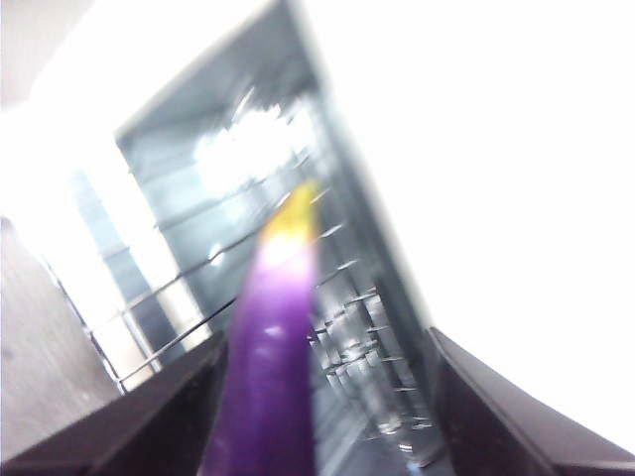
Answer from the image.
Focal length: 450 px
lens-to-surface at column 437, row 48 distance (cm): 16.3
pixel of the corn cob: Can't see any corn cob.
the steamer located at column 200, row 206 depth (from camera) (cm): No steamer in view.
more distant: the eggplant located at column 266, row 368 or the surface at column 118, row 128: surface at column 118, row 128
